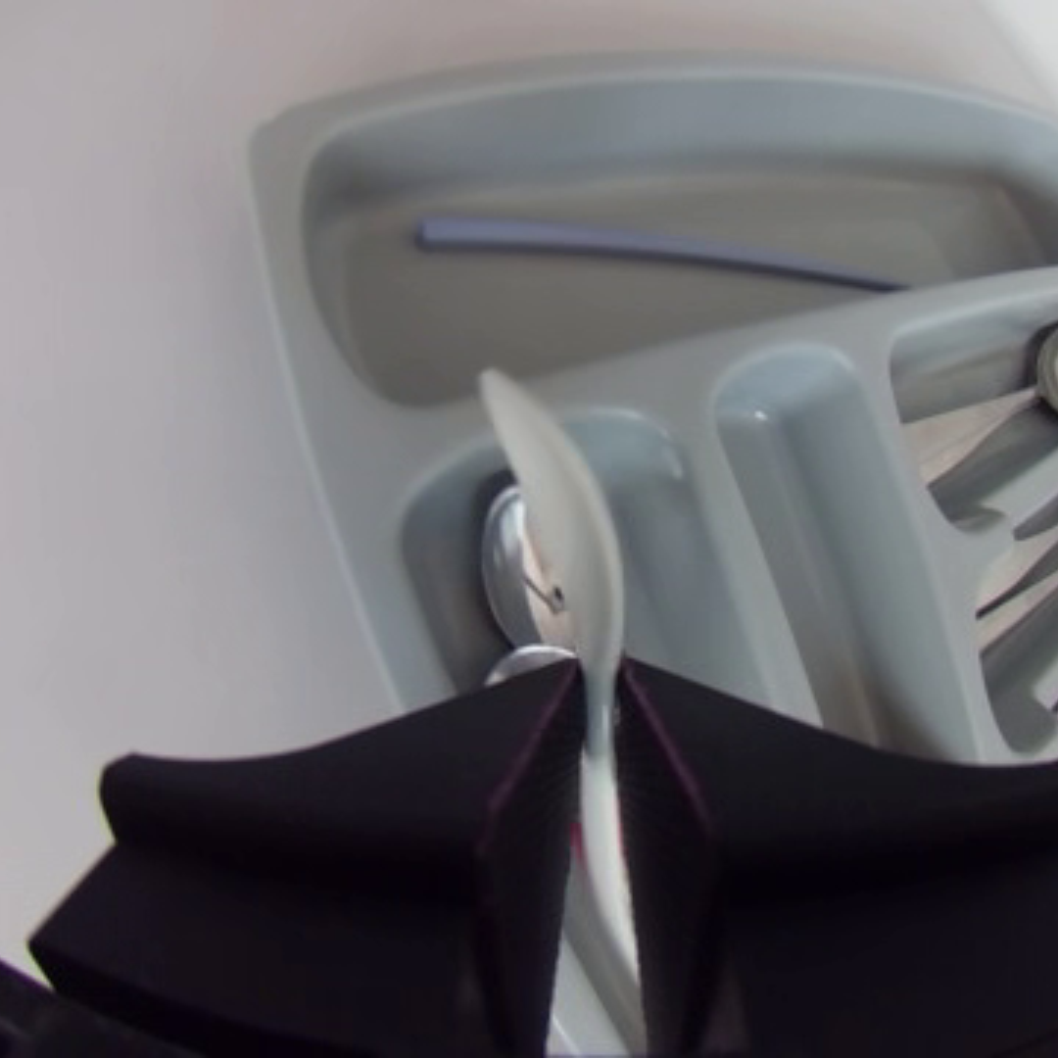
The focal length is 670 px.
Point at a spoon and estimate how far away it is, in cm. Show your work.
Location: (521, 586)
Opposite edges: (488, 506), (542, 643)
Size in pixels = √((542 - 488)² + (643 - 506)²) = 147 px
Actual size ≈ 3.1 cm
Distance from the camera = focal length × actual size / size in pixels = 670 × 3.1 / 147 = 14.1 cm
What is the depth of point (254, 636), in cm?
13.0
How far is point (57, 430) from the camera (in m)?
0.12
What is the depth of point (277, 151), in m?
0.12
